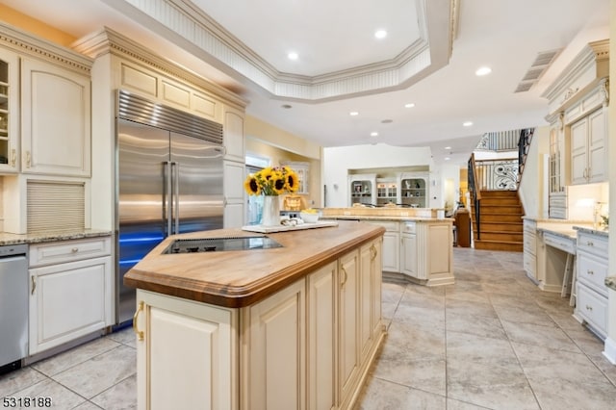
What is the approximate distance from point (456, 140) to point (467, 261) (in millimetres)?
2558

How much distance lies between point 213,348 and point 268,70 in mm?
3116

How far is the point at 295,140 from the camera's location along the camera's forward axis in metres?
6.04

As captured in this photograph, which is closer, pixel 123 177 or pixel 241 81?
pixel 123 177

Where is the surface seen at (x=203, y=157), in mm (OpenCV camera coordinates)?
(-1180, -538, 3295)

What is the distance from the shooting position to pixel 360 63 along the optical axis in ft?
10.5

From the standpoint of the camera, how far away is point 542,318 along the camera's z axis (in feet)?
9.34

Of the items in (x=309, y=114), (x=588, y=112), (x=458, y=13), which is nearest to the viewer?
(x=458, y=13)

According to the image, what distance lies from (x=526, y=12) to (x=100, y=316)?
406 cm

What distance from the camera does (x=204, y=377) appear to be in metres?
0.84

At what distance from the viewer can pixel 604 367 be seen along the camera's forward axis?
1.99 m

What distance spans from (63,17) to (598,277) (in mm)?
4820

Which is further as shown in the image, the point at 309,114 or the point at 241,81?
the point at 309,114

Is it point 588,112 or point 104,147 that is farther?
point 588,112

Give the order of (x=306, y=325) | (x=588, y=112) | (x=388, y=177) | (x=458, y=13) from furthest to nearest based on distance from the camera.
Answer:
(x=388, y=177), (x=588, y=112), (x=458, y=13), (x=306, y=325)

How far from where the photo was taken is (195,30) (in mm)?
2381

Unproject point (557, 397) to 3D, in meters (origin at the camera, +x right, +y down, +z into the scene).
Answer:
(1.45, 1.12, 1.70)

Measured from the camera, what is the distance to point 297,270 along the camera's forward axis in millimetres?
971

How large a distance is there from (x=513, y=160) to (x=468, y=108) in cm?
646

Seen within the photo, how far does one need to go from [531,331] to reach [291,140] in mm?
4718

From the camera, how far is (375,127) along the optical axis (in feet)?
17.4

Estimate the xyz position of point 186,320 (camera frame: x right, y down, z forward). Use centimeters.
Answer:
(-37, 35, 88)

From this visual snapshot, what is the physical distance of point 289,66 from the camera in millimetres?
3270
